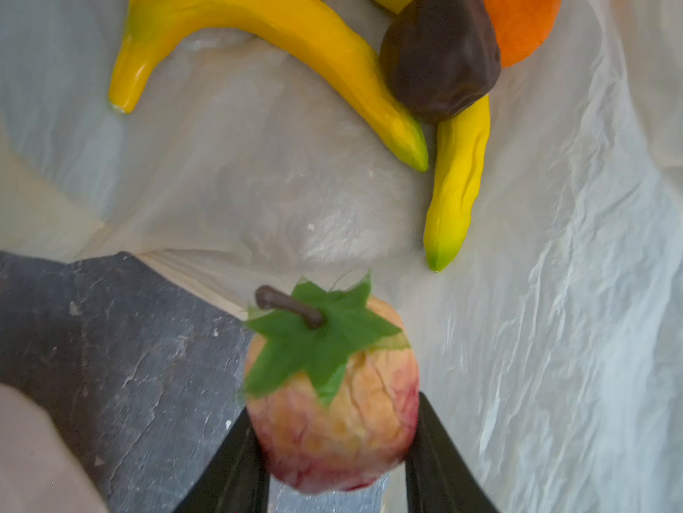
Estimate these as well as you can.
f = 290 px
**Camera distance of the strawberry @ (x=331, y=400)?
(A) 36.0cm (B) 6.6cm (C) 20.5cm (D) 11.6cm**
(B) 6.6cm

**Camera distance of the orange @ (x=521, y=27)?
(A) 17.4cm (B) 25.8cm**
(A) 17.4cm

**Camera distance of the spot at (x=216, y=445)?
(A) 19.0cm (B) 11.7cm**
(A) 19.0cm

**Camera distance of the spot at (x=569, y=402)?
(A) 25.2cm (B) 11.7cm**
(A) 25.2cm

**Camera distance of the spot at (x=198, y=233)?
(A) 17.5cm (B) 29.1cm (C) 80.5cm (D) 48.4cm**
(A) 17.5cm

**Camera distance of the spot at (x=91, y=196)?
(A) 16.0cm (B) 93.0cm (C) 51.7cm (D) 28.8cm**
(A) 16.0cm

